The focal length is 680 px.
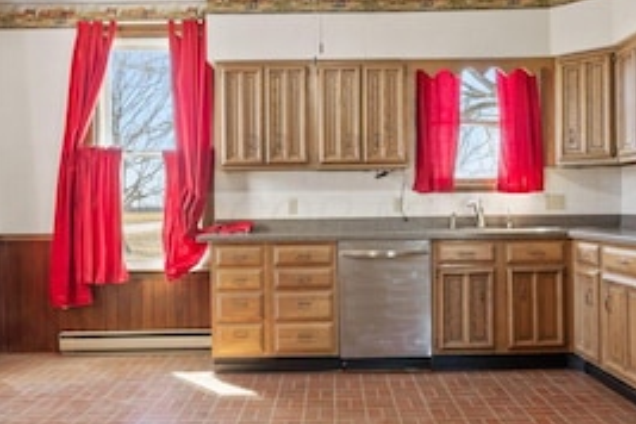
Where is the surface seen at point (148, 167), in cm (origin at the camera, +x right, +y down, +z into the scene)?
(-136, -35, 555)

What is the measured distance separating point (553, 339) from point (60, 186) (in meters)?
3.78

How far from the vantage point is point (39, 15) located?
550 cm

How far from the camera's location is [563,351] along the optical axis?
459 centimetres

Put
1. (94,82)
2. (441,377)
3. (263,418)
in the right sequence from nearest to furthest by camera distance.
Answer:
(263,418) → (441,377) → (94,82)

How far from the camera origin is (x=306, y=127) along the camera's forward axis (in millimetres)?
5035

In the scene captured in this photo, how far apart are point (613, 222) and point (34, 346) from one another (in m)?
4.58

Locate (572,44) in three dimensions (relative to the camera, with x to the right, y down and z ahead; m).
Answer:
(1.87, -1.22, 4.92)

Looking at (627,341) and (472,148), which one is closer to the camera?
(627,341)

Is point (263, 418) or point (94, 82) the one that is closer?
point (263, 418)

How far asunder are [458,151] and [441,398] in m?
1.98

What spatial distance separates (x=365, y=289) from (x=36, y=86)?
10.2 feet

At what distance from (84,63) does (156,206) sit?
4.05ft

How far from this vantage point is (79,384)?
4460mm

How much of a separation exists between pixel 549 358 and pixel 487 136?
1695 millimetres

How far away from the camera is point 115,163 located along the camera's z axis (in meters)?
5.37

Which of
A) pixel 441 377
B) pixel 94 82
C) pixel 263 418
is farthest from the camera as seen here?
pixel 94 82

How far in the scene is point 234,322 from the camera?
4.72m

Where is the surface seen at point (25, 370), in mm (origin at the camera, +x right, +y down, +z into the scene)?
(-2076, 1127, 4885)

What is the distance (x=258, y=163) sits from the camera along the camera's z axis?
502 centimetres

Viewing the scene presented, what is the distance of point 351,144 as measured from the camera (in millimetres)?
5013

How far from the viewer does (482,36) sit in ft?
16.7

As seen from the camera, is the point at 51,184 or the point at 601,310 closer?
the point at 601,310
